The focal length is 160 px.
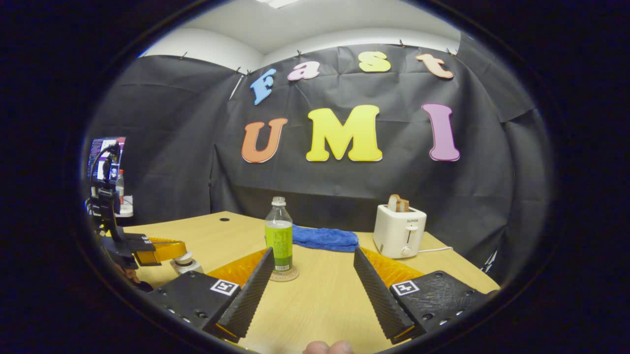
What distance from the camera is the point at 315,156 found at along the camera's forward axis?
2.518 feet

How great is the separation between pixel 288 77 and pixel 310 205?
1.096m

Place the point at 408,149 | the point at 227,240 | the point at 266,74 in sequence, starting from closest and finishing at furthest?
the point at 227,240, the point at 408,149, the point at 266,74

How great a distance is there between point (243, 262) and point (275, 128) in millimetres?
932

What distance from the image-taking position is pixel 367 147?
0.669 meters

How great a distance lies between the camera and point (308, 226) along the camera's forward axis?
2.518 feet

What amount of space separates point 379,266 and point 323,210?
0.638 meters

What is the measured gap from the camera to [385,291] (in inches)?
2.53

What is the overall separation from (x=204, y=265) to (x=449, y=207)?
916 millimetres

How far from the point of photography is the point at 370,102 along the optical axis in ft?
2.269

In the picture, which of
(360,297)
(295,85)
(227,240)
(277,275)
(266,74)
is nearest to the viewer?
(360,297)

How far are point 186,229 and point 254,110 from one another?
3.311 feet

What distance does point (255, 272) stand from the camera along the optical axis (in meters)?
0.090

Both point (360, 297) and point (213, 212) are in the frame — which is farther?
point (213, 212)

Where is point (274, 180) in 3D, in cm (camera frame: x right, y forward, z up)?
(-23.1, 83.9, 0.4)

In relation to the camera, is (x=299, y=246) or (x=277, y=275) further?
(x=299, y=246)

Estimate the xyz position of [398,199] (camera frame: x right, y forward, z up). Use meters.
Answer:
(0.276, 0.474, -0.071)

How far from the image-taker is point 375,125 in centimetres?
66.6

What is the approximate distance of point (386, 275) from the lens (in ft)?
0.276

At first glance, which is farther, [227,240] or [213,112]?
[213,112]

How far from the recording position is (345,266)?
0.385 m

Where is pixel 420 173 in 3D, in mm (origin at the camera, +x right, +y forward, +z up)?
(436, 561, 36)

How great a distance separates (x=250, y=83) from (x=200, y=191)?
119.2cm
